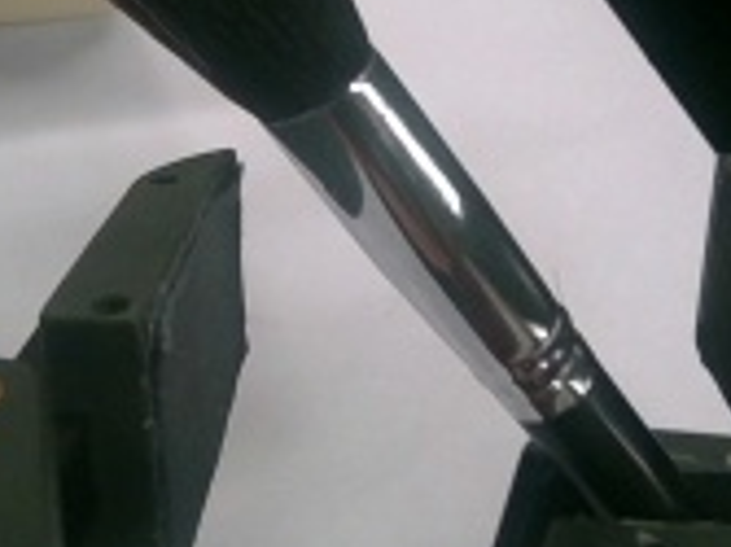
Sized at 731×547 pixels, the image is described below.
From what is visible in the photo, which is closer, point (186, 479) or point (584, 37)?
point (186, 479)

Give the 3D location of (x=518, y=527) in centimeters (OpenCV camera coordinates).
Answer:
(2.0, 3.4, 12.8)

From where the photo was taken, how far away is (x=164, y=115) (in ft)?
0.830

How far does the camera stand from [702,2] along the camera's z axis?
0.995 m

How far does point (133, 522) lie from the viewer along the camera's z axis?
76 millimetres

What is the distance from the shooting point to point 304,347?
9.63 inches

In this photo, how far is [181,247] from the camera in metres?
0.083

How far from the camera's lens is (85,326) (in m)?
0.071

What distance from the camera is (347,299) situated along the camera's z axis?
10.34 inches

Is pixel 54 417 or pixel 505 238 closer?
pixel 54 417

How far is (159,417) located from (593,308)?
0.903 ft

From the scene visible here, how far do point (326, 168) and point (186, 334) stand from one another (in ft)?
0.078

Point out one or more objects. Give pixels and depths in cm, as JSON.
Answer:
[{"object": "brush", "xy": [396, 199], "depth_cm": 9.6}]

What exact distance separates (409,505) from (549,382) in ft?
0.462

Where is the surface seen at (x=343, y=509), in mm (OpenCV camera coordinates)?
(-5, 56, 228)

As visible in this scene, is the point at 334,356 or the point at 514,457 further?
the point at 514,457

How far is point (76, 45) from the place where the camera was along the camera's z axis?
0.246 metres
